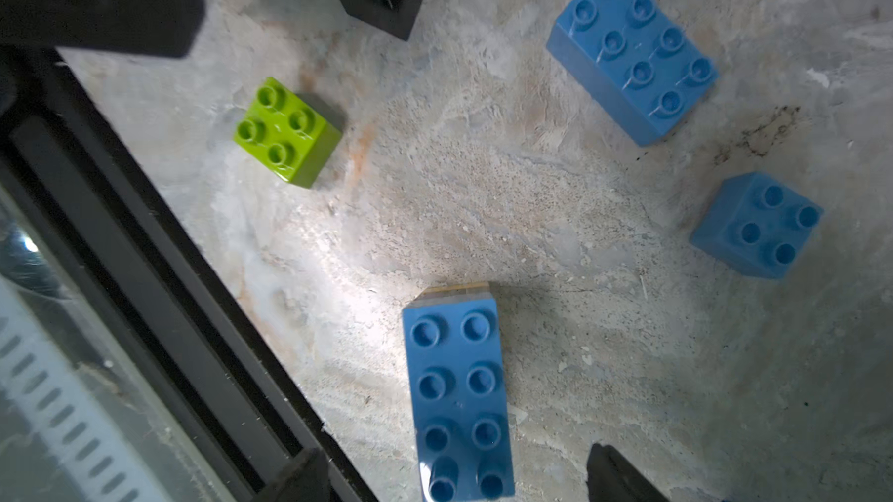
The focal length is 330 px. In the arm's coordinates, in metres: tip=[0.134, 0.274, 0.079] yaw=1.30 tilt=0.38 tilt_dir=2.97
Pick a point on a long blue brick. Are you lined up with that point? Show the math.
Long blue brick: at (626, 52)
Going straight down, the gripper lands at: (455, 426)
Error right in the picture ≈ 0.066 m
Error up in the picture ≈ 0.130 m
Picture right, in the arm's axes = (cos(yaw), sin(yaw)) = (cos(1.30), sin(1.30)) = (0.267, 0.964)
Picture up, in the arm's axes = (-sin(yaw), cos(yaw)) = (-0.964, 0.267)
Move = error right · picture right + error up · picture up = 0.066 · (0.267, 0.964) + 0.130 · (-0.964, 0.267) = (-0.108, 0.098) m
Target = tip + move = (0.134, 0.274) + (-0.108, 0.098) = (0.026, 0.372) m
Distance to move = √((-0.108)² + 0.098²) = 0.146 m
Lined up (within 0.02 m)? 0.146 ≥ 0.02, so no
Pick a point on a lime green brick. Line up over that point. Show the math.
Lime green brick: at (283, 133)
Going straight down, the gripper lands at: (455, 426)
Error right in the picture ≈ -0.076 m
Error up in the picture ≈ 0.102 m
Picture right, in the arm's axes = (cos(yaw), sin(yaw)) = (cos(1.30), sin(1.30)) = (0.267, 0.964)
Picture up, in the arm's axes = (-sin(yaw), cos(yaw)) = (-0.964, 0.267)
Move = error right · picture right + error up · picture up = -0.076 · (0.267, 0.964) + 0.102 · (-0.964, 0.267) = (-0.119, -0.046) m
Target = tip + move = (0.134, 0.274) + (-0.119, -0.046) = (0.015, 0.228) m
Distance to move = √((-0.119)² + (-0.046)²) = 0.128 m
Lined up before the move (within 0.02 m)? 0.128 ≥ 0.02, so no
